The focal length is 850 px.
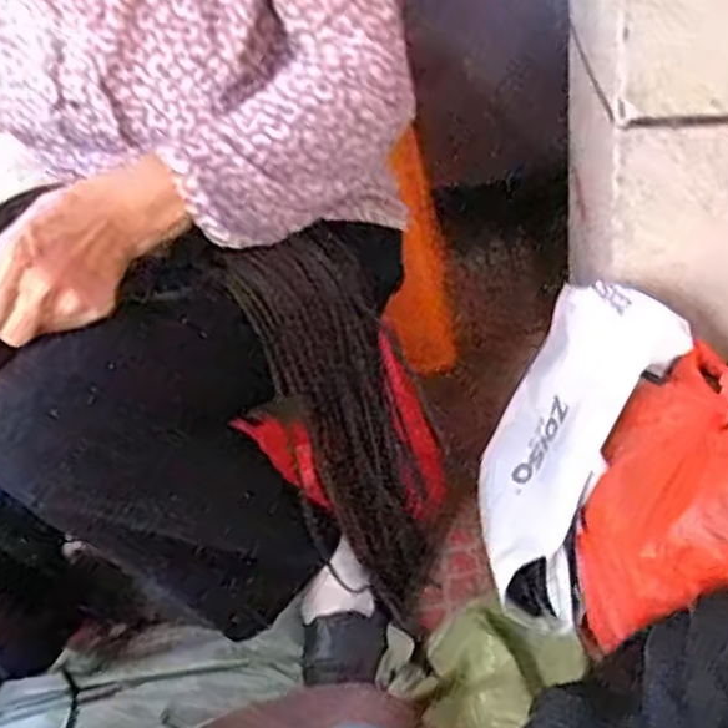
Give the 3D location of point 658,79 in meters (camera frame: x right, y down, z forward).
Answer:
(0.274, -0.258, 0.802)

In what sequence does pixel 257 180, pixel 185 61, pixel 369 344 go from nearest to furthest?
pixel 257 180 → pixel 185 61 → pixel 369 344

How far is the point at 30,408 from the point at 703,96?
64.1 centimetres

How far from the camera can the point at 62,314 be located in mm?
652

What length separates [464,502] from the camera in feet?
3.691

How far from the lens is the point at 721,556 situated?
0.697 metres

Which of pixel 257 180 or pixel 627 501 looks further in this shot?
pixel 627 501

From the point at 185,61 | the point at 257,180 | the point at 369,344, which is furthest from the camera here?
the point at 369,344

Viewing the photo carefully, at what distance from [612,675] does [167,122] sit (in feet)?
1.931

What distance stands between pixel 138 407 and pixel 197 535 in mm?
135

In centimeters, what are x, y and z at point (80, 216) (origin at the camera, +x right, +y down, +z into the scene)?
(-18.4, -9.3, 65.5)

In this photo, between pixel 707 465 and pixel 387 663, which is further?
pixel 387 663

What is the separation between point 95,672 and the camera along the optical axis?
95.3 centimetres

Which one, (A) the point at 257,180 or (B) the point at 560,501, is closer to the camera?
(A) the point at 257,180

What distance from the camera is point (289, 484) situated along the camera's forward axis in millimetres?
838

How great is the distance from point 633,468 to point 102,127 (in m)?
0.544

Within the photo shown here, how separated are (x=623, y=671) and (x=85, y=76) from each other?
64.5cm

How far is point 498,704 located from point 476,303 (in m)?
0.648

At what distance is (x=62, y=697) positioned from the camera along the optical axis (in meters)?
0.935

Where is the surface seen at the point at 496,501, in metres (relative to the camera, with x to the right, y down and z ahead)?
(0.152, 0.158, 0.959)

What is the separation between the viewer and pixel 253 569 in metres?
0.838

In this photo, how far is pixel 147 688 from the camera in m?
0.931

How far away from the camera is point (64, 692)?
3.081 feet
